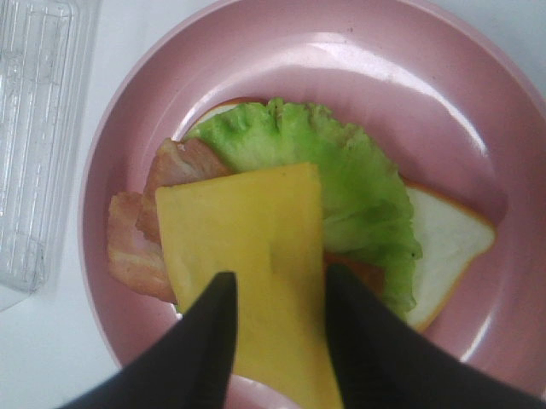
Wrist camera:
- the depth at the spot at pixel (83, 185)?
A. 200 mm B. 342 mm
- A
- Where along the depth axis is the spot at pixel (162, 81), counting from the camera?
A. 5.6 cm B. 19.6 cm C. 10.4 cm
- B
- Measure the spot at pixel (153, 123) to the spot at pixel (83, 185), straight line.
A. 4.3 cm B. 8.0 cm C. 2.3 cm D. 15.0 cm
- A
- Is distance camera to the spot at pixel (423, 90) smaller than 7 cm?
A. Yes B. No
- B
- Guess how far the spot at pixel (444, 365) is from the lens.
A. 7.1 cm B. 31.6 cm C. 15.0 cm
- A
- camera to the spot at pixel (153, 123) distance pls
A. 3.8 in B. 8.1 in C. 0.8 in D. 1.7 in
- B
